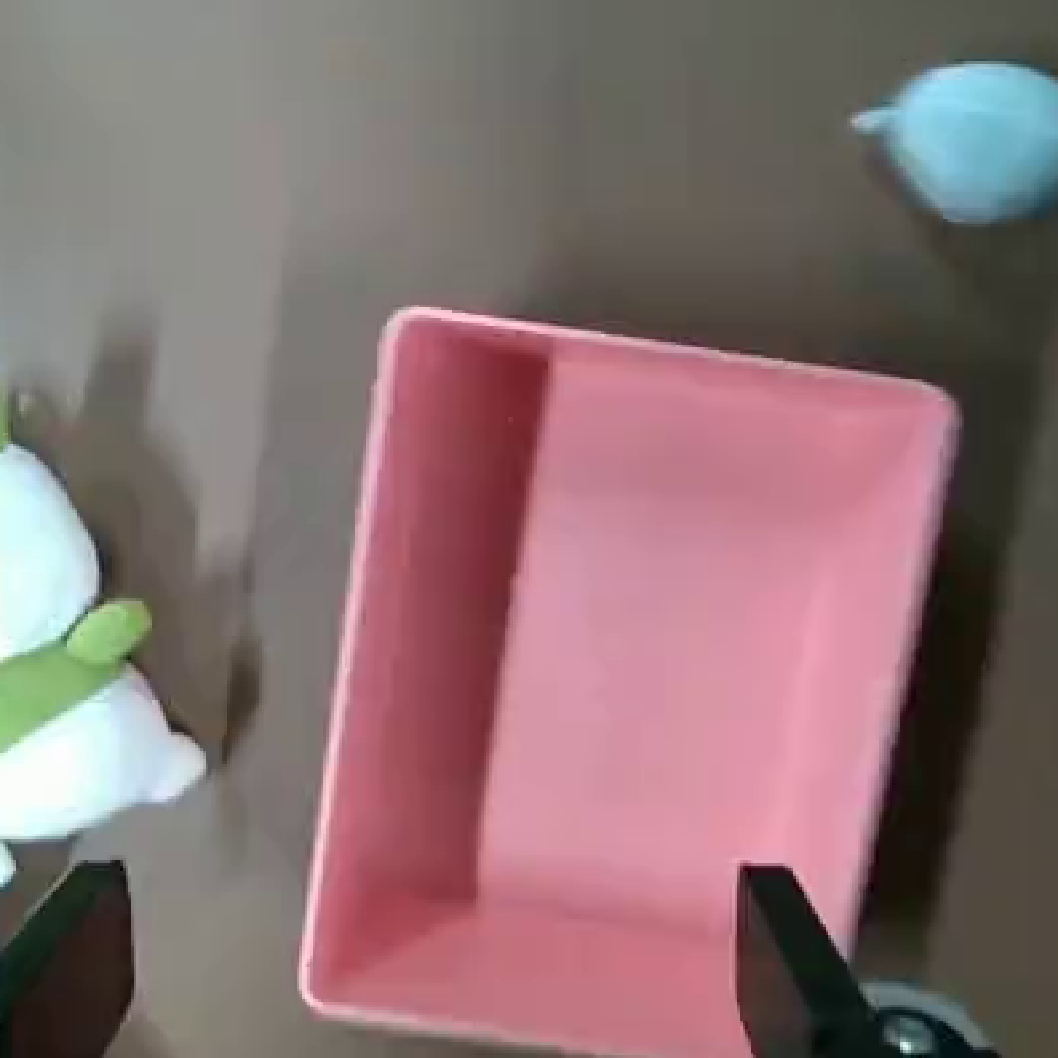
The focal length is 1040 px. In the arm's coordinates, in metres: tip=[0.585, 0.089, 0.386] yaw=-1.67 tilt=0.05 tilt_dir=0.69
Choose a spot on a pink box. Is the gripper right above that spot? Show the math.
Pink box: at (639, 562)
Where the gripper would land: (509, 556)
Gap right in the image ~ 0.068 m
Gap up in the image ~ -0.003 m
Image right, in the arm's axes = (cos(yaw), sin(yaw)) = (cos(-1.67), sin(-1.67)) = (-0.099, -0.995)
Image up, in the arm's axes = (-sin(yaw), cos(yaw)) = (0.995, -0.099)
Move = gap right * image right + gap up * image up = 0.068 * (-0.099, -0.995) + (-0.003) * (0.995, -0.099) = (-0.010, -0.067) m
Goal = tip + move = (0.585, 0.089) + (-0.010, -0.067) = (0.575, 0.022) m
Distance to move = sqrt((-0.010)**2 + (-0.067)**2) = 0.068 m
Lined up (within 0.02 m)? 0.068 >= 0.02, so no
